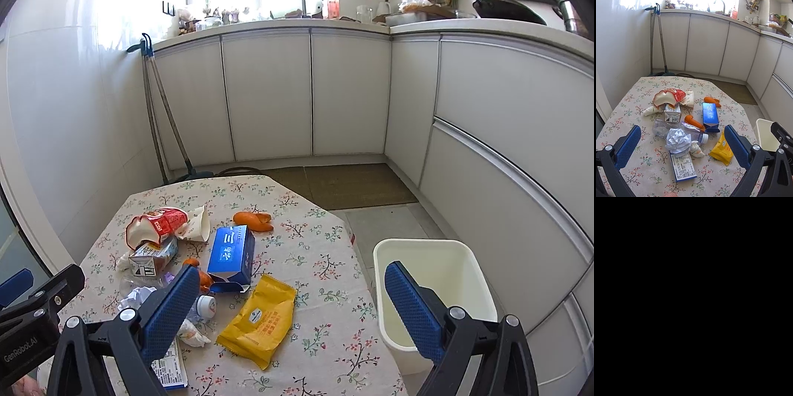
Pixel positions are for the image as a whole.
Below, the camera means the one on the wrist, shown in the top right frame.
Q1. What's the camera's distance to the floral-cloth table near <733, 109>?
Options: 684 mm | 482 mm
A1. 482 mm

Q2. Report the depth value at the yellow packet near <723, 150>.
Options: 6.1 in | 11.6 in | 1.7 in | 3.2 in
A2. 11.6 in

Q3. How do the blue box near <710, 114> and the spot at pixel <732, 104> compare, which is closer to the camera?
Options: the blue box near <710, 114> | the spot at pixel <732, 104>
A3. the blue box near <710, 114>

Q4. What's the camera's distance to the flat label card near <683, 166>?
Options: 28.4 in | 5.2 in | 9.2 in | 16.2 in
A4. 9.2 in

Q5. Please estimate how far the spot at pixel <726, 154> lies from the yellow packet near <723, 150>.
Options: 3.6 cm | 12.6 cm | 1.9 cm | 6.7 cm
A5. 1.9 cm

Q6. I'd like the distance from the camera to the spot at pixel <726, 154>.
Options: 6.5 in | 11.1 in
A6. 11.1 in

